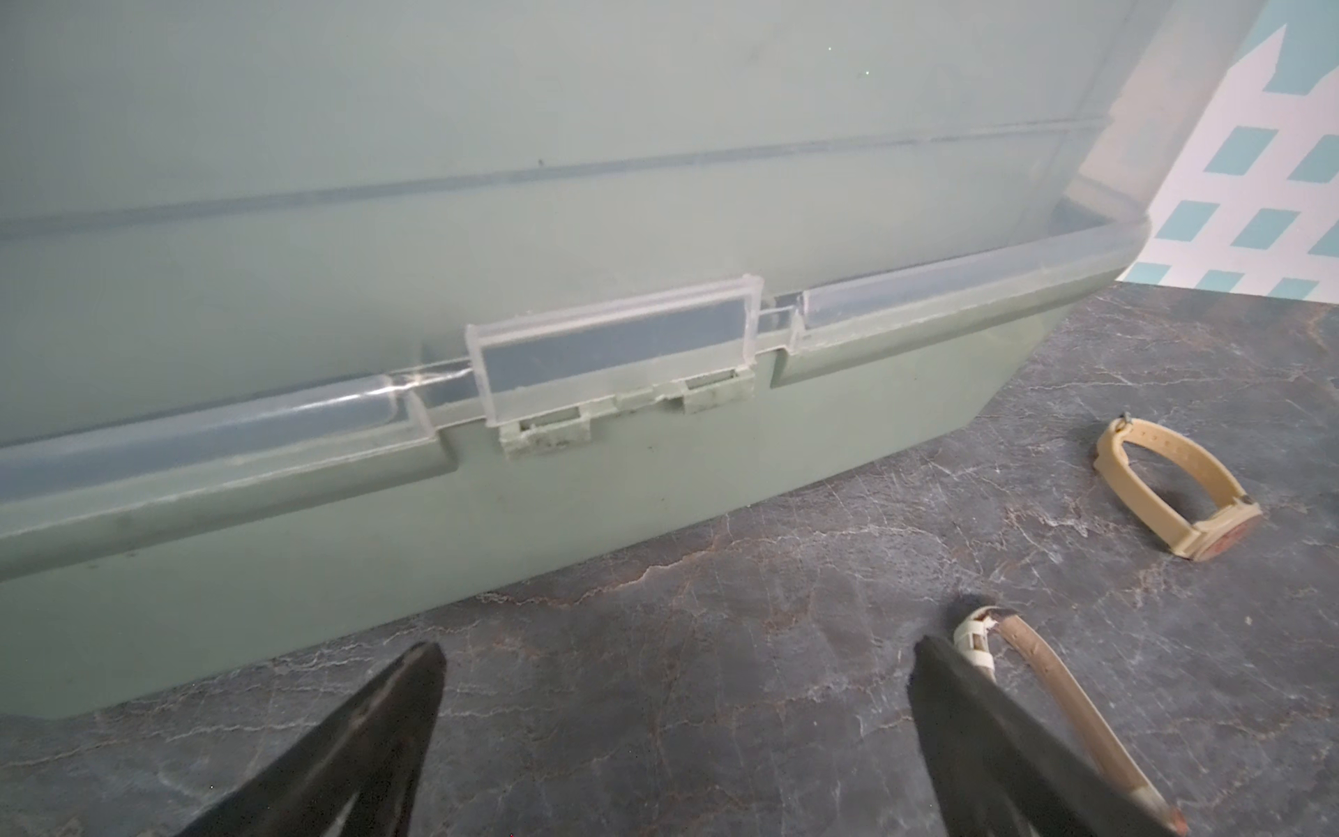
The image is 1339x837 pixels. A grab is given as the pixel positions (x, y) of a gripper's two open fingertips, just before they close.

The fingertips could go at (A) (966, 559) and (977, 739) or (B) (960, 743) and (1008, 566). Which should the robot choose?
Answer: B

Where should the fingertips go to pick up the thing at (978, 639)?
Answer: [[900, 654], [1083, 639]]

